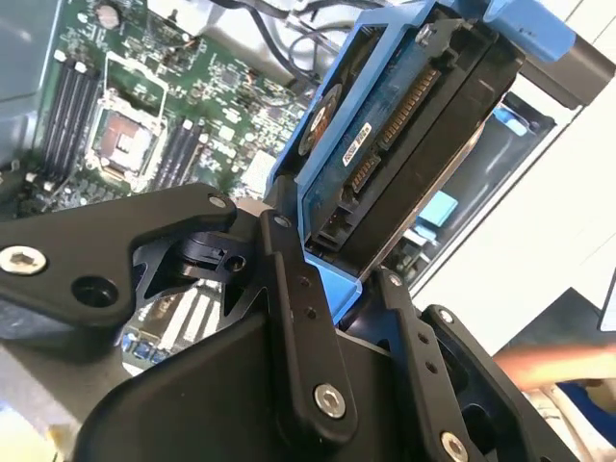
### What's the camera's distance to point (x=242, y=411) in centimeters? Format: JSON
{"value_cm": 6}

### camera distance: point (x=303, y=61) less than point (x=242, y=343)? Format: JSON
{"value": false}

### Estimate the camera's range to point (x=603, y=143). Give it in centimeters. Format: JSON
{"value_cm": 43}

